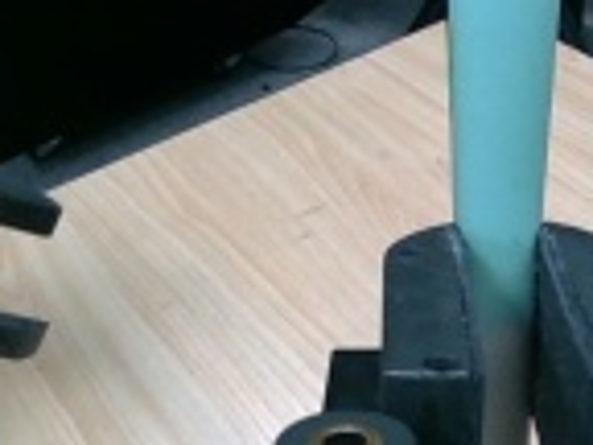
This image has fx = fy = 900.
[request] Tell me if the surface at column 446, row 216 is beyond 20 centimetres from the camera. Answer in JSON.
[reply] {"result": true}
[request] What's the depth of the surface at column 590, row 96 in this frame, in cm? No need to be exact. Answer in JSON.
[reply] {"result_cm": 67}
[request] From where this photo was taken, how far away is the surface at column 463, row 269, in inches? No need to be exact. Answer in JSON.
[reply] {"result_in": 4}
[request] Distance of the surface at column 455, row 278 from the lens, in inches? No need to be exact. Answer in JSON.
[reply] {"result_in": 4}
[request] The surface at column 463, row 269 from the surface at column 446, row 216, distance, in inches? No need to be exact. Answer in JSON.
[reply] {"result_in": 20}
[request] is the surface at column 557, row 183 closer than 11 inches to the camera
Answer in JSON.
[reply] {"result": false}
